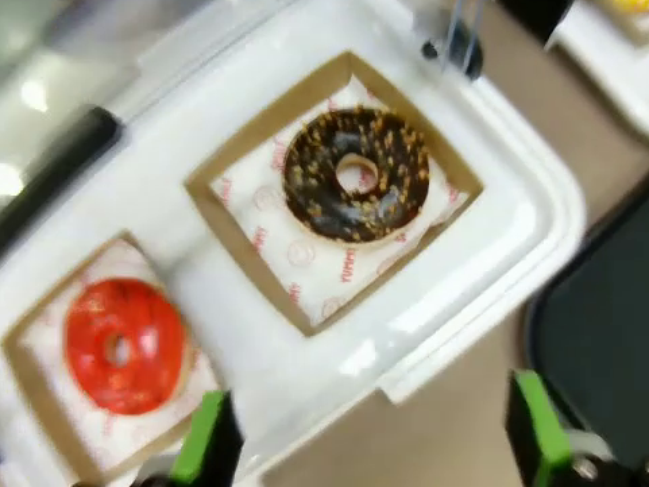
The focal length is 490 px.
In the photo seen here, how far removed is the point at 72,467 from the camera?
295 mm

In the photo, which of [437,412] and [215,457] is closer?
[215,457]

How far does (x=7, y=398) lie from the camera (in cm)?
32.7

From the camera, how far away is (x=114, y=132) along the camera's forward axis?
138 mm

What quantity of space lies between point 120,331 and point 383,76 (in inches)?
9.38

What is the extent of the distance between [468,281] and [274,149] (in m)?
0.16

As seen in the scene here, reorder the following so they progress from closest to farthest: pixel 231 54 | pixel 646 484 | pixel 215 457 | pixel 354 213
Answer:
pixel 646 484 < pixel 215 457 < pixel 354 213 < pixel 231 54

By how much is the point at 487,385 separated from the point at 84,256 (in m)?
0.31

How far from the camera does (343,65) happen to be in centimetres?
31.9

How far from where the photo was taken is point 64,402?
323 mm

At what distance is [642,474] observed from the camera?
0.262 ft

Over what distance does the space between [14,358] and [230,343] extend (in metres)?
0.17

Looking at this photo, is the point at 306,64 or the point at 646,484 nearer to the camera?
the point at 646,484

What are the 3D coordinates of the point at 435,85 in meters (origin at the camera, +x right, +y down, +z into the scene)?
(0.077, -0.110, 0.322)

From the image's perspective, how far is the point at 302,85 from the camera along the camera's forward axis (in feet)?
1.03

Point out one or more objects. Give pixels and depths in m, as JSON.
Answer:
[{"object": "red donut", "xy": [126, 344], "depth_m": 0.303}]

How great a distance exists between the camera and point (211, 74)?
35.4 cm

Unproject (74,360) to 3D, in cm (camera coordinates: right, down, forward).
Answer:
(-16.8, 7.9, 29.4)
